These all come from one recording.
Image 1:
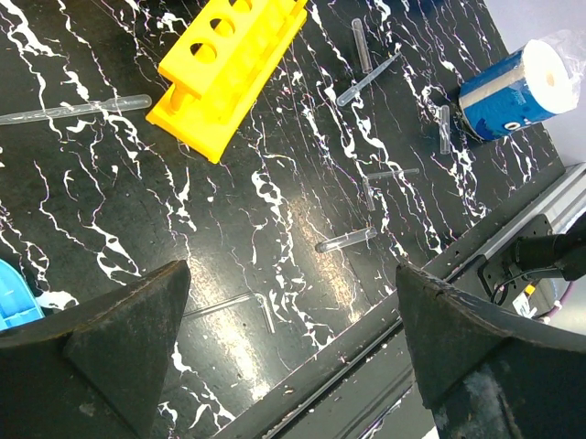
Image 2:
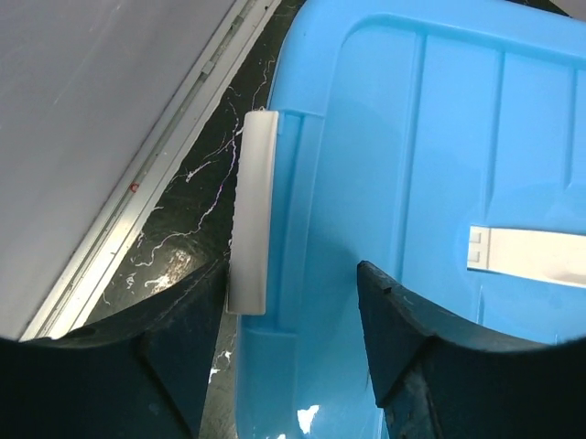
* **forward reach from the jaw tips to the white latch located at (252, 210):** 1.3cm
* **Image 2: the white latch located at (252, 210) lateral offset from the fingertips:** left by 1.5cm
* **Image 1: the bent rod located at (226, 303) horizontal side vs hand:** left
